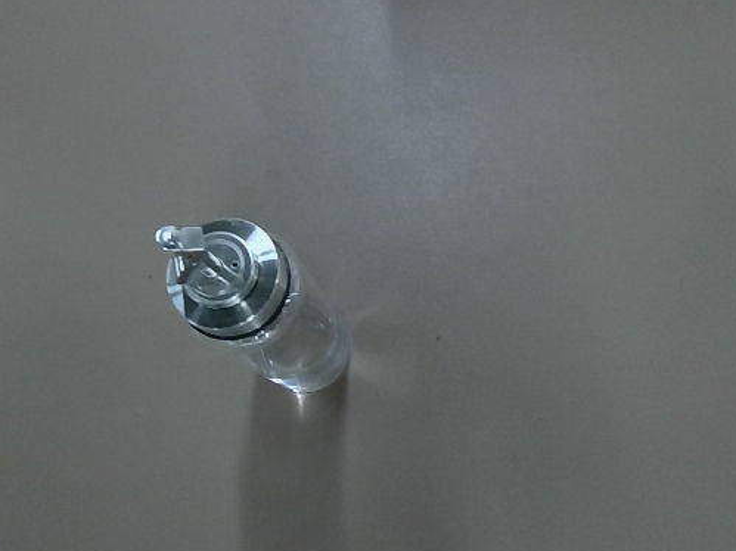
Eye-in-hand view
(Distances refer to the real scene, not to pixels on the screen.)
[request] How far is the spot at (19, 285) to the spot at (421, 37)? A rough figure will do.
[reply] Measured in 3D, the distance from the spot at (19, 285) to the spot at (421, 37) is 13 inches.
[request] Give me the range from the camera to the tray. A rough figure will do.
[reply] This photo doesn't show any tray.
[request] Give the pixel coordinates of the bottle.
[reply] (245, 307)
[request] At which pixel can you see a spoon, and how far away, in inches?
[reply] There isn't a spoon in this view.
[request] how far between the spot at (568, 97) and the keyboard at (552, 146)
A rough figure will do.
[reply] I can't spot any keyboard.
